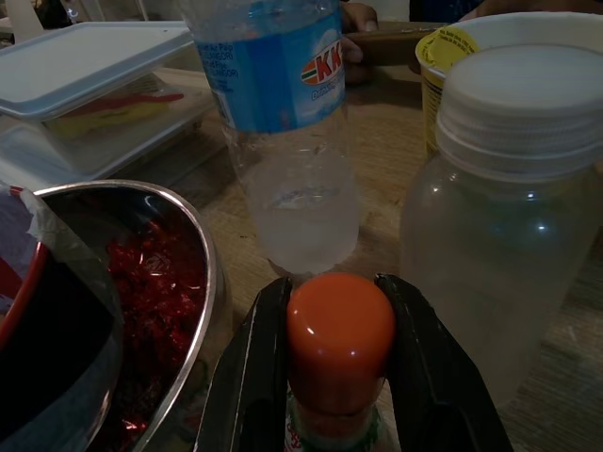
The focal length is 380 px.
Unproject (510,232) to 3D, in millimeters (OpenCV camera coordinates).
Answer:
(58, 3, 107)

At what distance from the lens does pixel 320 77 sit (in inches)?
6.81

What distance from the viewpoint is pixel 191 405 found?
0.128m

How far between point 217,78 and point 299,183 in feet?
0.227

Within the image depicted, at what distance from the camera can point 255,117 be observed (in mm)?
181

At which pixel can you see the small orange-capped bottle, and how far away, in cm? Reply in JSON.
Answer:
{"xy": [340, 330], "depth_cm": 7.9}

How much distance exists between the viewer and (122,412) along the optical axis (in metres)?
0.174

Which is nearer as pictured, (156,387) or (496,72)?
(496,72)

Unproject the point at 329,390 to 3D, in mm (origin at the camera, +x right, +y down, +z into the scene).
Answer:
(6, 36, 80)

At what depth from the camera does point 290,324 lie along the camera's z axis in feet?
0.270

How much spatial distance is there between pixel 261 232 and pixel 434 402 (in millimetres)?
193

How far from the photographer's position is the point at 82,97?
0.267 meters

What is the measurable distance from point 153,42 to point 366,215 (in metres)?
0.226

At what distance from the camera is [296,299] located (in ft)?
0.284

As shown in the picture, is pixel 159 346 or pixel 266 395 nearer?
pixel 266 395

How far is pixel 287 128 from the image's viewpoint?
18.4 cm

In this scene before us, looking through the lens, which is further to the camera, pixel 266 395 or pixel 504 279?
pixel 504 279
